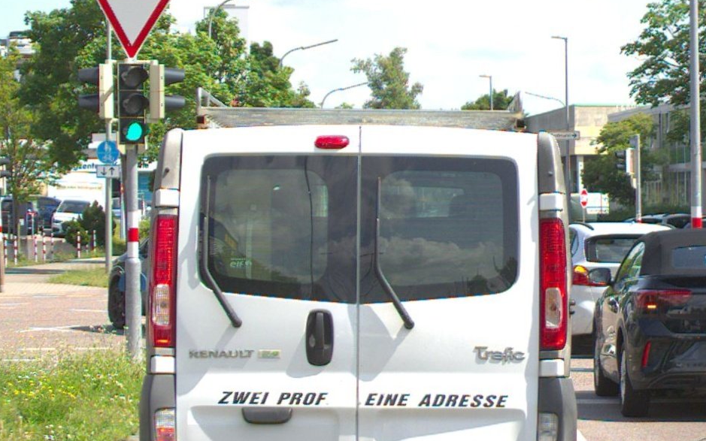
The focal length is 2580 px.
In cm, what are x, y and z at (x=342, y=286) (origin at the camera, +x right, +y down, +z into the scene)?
(-4, 27, 1057)

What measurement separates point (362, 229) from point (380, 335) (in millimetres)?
437

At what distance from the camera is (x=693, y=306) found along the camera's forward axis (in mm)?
19838

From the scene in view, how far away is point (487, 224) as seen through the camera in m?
12.8

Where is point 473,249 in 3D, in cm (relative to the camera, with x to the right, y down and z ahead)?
(59, 15, 1272)

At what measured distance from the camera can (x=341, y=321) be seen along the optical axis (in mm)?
10503

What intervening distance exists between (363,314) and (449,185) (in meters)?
0.63

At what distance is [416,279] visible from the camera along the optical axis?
10509 mm

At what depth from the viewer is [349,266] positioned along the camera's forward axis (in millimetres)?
12736

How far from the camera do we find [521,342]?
34.5 ft

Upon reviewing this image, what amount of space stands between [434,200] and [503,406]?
88 centimetres

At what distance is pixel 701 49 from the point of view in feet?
229

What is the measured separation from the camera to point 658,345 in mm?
19843

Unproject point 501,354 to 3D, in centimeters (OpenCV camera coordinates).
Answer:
(61, 54, 1055)

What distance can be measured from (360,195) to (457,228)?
7.02 ft

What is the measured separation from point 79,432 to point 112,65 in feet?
169

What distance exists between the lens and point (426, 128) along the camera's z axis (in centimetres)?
1171

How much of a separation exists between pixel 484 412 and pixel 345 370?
23.4 inches
